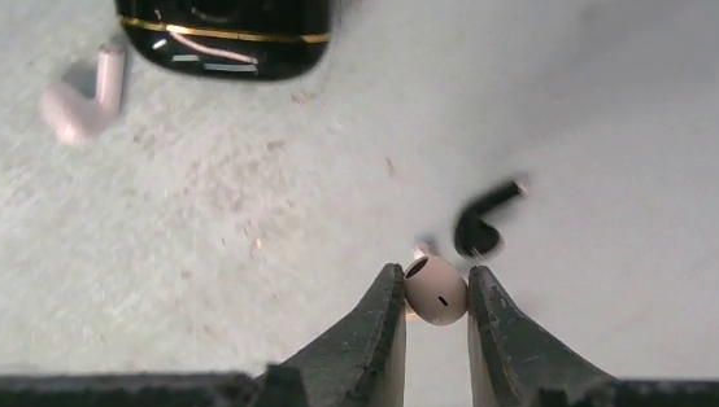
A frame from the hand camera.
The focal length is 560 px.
Q: If I'm looking through this camera, how far away is point column 68, row 68?
a: 11 centimeters b: 17 centimeters c: 7 centimeters
A: b: 17 centimeters
Q: point column 500, row 392 or point column 445, row 287 nearer to camera
a: point column 500, row 392 b: point column 445, row 287
A: a: point column 500, row 392
Q: What distance separates point column 458, row 298 from the camera?
a: 5 centimeters b: 8 centimeters c: 14 centimeters
A: c: 14 centimeters
Q: Estimate how far from the lens point column 275, row 196 is.
a: 9 centimeters b: 19 centimeters
A: b: 19 centimeters
